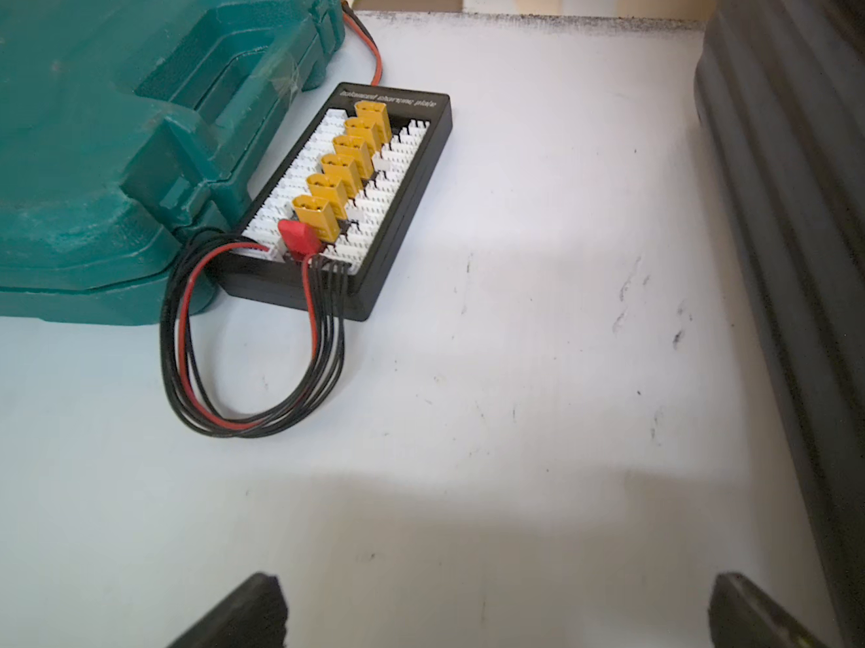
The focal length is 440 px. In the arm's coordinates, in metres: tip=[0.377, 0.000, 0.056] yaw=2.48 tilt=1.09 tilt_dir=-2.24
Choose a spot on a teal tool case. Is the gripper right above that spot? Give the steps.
Teal tool case: at (82, 97)
Spot straight below the gripper: (494, 618)
Gap right in the image ≈ -0.168 m
Gap up in the image ≈ 0.164 m
Image right, in the arm's axes = (cos(yaw), sin(yaw)) = (cos(2.48), sin(2.48)) = (-0.789, 0.614)
Image up, in the arm's axes = (-sin(yaw), cos(yaw)) = (-0.614, -0.789)
Move = gap right × image right + gap up × image up = -0.168 × (-0.789, 0.614) + 0.164 × (-0.614, -0.789) = (0.032, -0.233) m
Goal = tip + move = (0.377, 0.000) + (0.032, -0.233) = (0.409, -0.233) m
Distance to move = √(0.032² + (-0.233)²) = 0.235 m
Lined up (within 0.02 m)? 0.235 ≥ 0.02, so no
